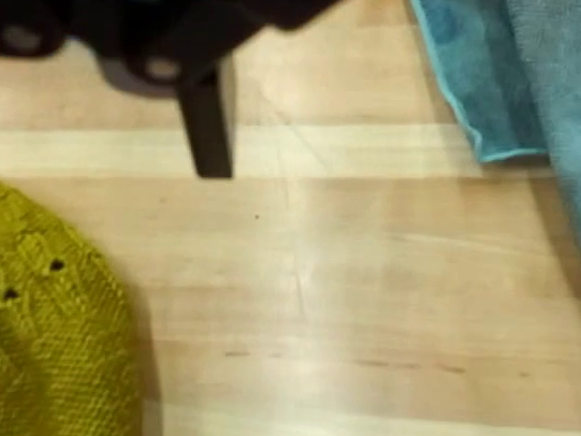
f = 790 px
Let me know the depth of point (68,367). 0.287 metres
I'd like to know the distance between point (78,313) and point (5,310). 0.027 metres
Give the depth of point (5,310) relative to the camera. 0.294 metres
